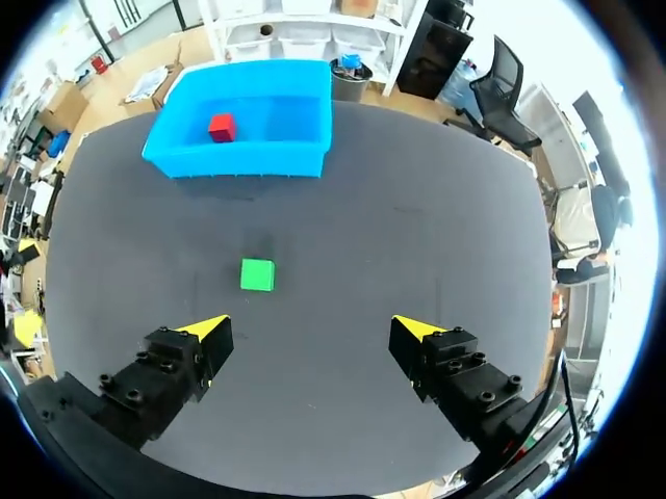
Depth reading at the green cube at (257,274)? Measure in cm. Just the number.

20.6

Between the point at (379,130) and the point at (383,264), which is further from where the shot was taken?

point at (379,130)

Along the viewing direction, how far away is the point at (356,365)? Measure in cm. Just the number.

22.0

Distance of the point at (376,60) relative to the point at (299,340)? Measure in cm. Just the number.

158.9

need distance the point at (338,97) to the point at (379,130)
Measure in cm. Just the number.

103.8

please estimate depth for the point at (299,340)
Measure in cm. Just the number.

22.2

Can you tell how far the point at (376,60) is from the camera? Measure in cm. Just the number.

104.2

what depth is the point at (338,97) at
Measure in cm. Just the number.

107.2

